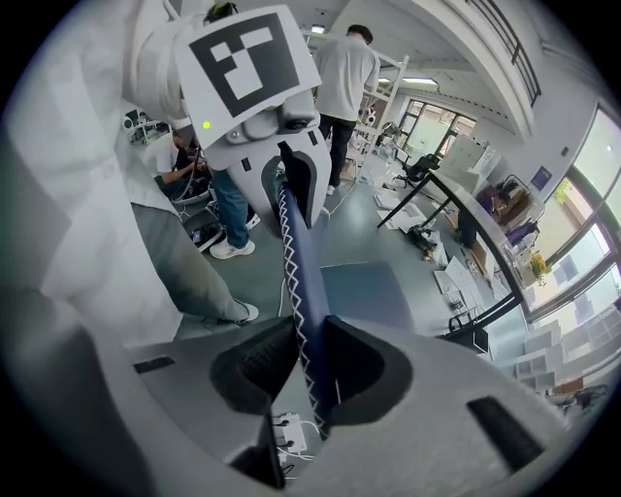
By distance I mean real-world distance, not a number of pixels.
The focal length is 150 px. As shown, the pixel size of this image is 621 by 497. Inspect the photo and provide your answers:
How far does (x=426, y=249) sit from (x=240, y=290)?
5.881 ft

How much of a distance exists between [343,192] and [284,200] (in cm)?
175.4

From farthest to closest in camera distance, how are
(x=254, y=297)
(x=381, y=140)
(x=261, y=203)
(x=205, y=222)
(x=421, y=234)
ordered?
(x=381, y=140) → (x=421, y=234) → (x=205, y=222) → (x=254, y=297) → (x=261, y=203)

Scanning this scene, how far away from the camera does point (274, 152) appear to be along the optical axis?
0.12m

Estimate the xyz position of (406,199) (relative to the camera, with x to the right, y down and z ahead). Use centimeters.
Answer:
(84.0, -39.1, 113.4)

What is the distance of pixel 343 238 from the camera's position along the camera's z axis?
1.29 metres

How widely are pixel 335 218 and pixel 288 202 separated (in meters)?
1.32

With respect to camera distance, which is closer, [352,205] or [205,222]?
[205,222]

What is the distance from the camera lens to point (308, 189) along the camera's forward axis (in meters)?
0.16

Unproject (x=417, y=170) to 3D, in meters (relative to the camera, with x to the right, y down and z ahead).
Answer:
(2.353, -1.618, 2.613)

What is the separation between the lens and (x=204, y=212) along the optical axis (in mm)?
1086

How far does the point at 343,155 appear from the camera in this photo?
4.473ft

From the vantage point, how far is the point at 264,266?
98.0 cm

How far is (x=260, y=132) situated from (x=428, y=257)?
177.2 centimetres

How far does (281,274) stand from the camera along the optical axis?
0.97 metres

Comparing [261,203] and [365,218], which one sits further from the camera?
[365,218]

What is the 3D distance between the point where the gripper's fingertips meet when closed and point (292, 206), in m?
0.10

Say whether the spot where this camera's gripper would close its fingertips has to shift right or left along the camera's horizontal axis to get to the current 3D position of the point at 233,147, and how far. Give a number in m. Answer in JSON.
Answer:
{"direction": "left", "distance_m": 0.055}

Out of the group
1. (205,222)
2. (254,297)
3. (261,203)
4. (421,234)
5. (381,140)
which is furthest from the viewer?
(381,140)

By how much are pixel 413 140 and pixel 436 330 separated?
596.2 cm

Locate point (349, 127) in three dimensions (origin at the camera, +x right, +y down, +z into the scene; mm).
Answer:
(354, -1054, 1105)

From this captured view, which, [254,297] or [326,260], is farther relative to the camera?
[326,260]

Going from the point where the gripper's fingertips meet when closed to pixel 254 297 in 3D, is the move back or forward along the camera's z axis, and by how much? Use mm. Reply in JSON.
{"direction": "forward", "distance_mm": 740}

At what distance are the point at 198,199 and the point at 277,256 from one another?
37.11 inches

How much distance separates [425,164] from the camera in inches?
95.16

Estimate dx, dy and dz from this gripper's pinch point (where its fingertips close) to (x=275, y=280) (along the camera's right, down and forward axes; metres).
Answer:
(-0.228, 0.186, 0.833)

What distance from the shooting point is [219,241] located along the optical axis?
97.2cm
